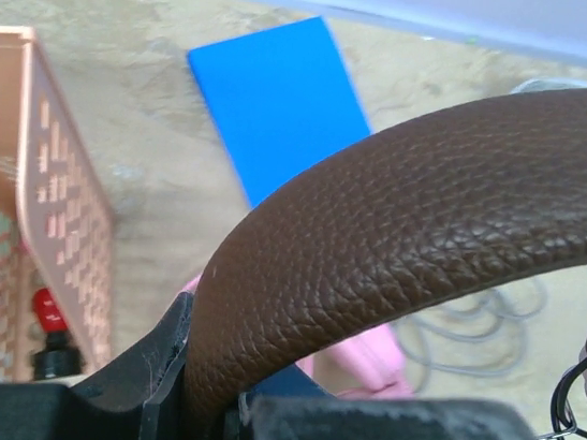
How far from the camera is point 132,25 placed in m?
0.483

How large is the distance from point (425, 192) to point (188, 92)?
453 mm

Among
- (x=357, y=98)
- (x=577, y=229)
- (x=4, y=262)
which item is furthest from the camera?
(x=357, y=98)

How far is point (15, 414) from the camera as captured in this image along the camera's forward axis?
0.098ft

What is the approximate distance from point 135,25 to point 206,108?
123 mm

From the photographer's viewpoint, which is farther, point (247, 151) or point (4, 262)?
point (247, 151)

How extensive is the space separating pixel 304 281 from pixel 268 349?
0.011 meters

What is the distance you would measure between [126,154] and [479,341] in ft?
1.342

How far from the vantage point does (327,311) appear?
6.5cm

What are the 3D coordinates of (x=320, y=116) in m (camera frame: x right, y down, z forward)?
(0.027, -0.111, 0.503)

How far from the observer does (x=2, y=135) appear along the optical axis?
0.256m

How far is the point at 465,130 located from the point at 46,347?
38.5 centimetres

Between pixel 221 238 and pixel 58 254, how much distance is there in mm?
239

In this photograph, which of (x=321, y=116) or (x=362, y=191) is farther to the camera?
(x=321, y=116)

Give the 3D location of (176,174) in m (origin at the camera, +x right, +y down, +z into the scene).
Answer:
(-0.118, -0.046, 0.455)

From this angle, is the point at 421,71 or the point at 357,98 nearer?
the point at 357,98

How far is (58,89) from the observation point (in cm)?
21.6

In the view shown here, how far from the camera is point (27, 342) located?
14.83 inches

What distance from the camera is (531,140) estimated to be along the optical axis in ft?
0.220

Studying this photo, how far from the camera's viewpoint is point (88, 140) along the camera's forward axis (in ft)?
1.445

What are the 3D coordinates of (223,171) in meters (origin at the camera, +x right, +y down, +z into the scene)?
(-0.072, -0.050, 0.469)

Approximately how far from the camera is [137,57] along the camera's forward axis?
47.5cm

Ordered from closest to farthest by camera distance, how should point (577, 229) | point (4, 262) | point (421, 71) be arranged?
point (577, 229) → point (4, 262) → point (421, 71)
